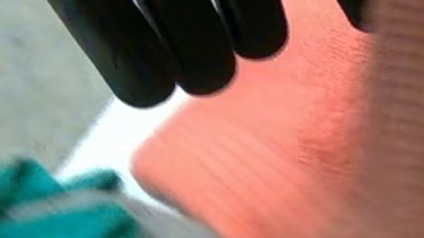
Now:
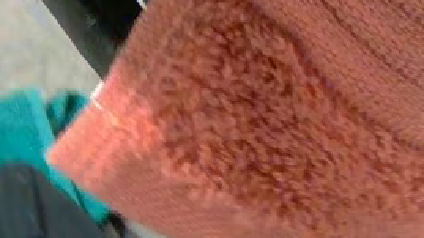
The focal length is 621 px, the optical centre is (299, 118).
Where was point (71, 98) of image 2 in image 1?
[24, 167]
